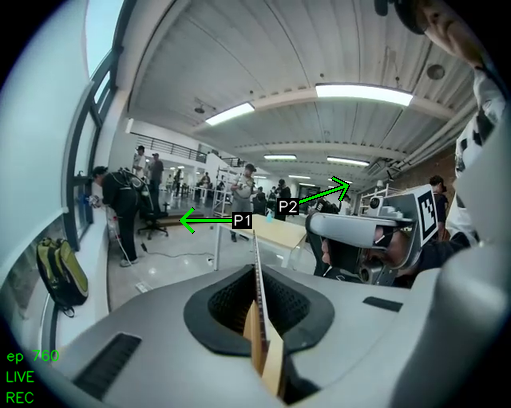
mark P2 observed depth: 4.6 meters.
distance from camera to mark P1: 2.9 meters.
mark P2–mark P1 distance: 6.6 meters.
